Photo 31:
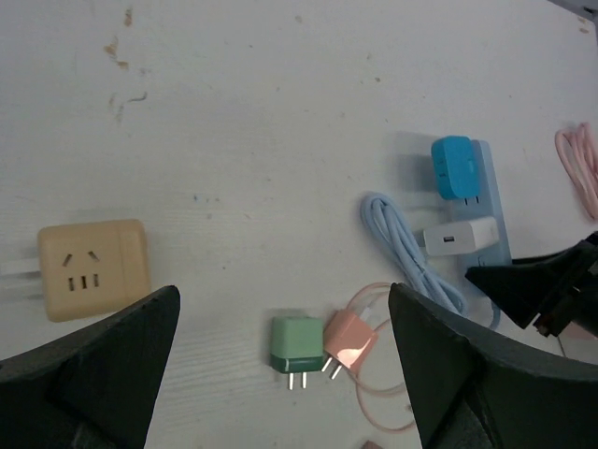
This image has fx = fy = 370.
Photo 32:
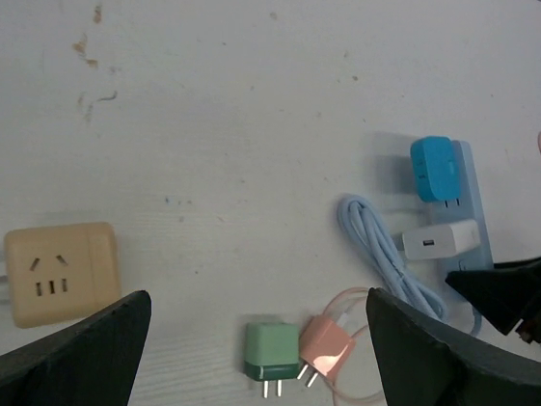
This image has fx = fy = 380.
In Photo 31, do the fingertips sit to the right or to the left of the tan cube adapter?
right
